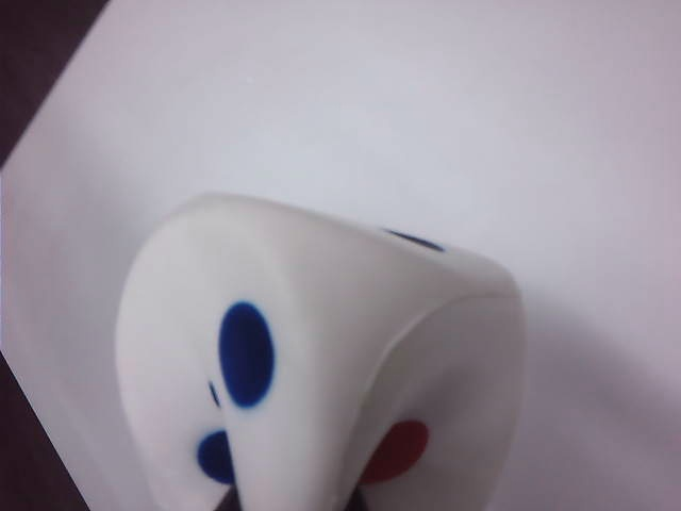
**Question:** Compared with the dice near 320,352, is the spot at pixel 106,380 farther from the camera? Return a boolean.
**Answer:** true

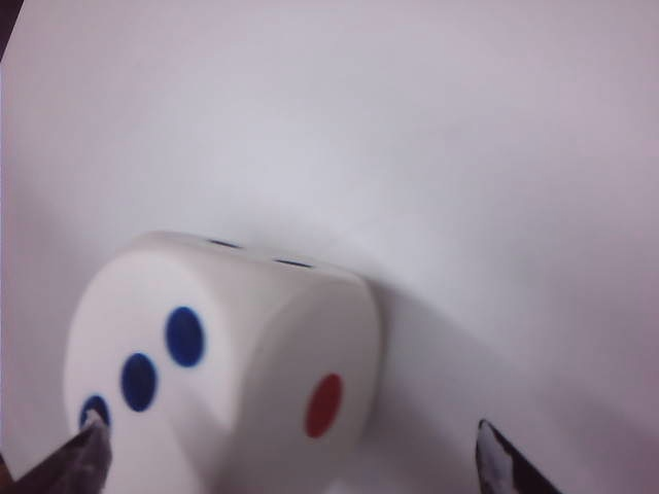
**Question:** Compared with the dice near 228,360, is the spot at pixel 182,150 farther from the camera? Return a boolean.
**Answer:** true

